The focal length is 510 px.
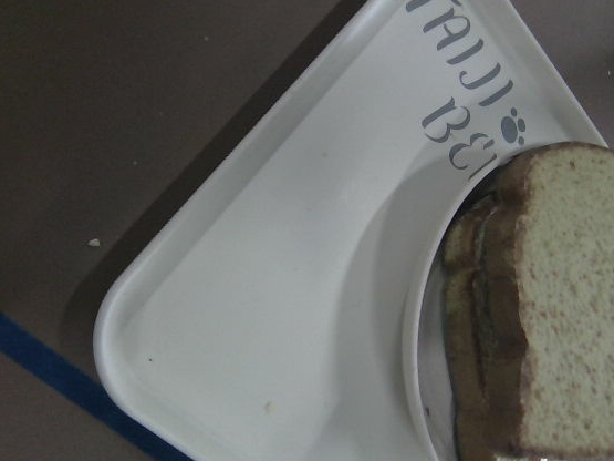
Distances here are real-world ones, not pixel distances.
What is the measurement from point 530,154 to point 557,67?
10.4cm

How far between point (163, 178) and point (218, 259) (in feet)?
0.125

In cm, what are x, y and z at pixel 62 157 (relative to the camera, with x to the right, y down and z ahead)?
(-8.6, -2.6, 17.9)

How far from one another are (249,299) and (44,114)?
0.102m

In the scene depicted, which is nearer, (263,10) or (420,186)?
(263,10)

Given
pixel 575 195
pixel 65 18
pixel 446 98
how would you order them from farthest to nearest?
pixel 446 98 → pixel 575 195 → pixel 65 18

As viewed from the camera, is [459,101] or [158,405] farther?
[459,101]

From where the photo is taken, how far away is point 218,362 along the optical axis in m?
0.203

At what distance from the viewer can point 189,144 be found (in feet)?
0.660

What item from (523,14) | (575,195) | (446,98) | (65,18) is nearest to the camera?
(65,18)

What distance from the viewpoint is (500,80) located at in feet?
0.924

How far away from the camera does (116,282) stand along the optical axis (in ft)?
0.594

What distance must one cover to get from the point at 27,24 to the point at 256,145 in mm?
91

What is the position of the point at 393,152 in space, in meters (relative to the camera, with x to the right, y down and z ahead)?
(0.041, -0.037, 0.246)

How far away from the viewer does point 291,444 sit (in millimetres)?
217

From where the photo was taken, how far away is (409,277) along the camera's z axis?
0.249 meters

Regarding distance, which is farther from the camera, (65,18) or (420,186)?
(420,186)

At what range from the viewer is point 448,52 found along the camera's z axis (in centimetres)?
26.5

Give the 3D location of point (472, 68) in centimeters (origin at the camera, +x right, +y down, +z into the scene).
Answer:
(8.7, -8.5, 27.2)

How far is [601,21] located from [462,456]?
27.5 centimetres

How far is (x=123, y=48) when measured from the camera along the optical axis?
0.622 feet

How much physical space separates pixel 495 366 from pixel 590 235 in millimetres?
74

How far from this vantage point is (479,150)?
0.273m
